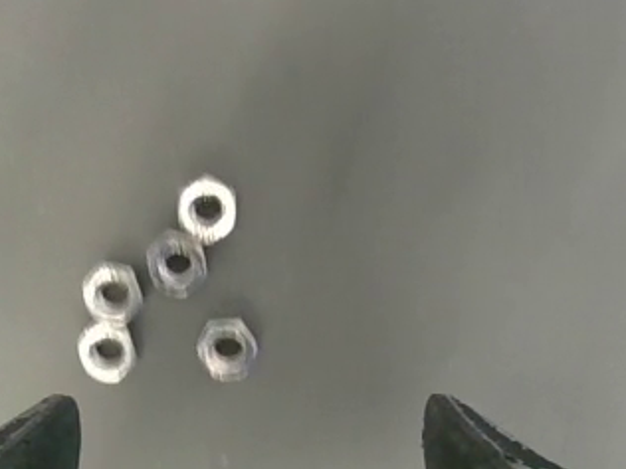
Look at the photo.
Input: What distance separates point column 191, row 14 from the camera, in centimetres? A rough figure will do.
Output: 18 centimetres.
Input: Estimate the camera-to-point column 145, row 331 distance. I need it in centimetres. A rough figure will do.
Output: Around 19 centimetres.
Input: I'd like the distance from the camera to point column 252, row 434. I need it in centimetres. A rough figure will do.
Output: 19 centimetres, roughly.
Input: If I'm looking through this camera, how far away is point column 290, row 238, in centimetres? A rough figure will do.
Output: Roughly 18 centimetres.
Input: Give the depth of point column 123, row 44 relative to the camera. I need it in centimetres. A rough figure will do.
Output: About 18 centimetres from the camera.
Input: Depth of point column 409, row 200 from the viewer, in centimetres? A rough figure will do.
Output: Approximately 18 centimetres.
